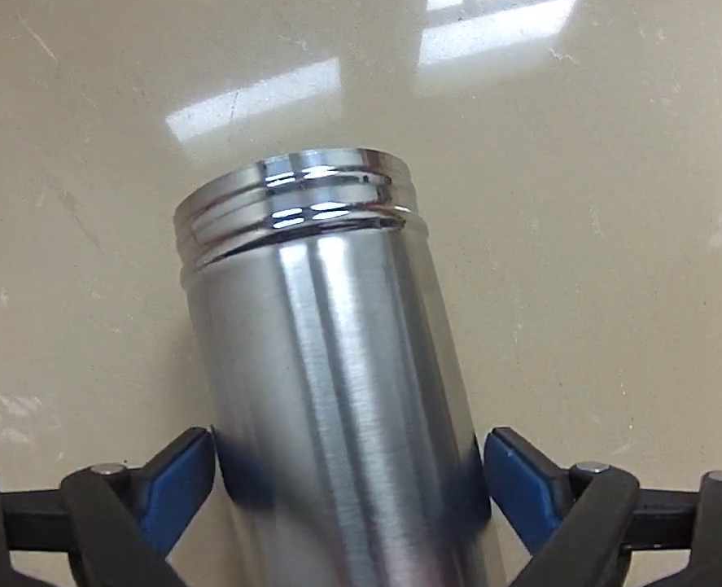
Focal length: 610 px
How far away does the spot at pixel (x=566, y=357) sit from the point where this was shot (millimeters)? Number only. 182
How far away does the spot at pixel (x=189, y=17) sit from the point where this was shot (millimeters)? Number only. 203
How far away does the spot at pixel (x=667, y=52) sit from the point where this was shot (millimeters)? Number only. 200
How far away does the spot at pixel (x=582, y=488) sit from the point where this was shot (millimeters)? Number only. 103
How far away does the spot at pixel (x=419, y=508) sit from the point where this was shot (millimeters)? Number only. 117
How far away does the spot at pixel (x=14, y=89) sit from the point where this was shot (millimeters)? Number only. 199
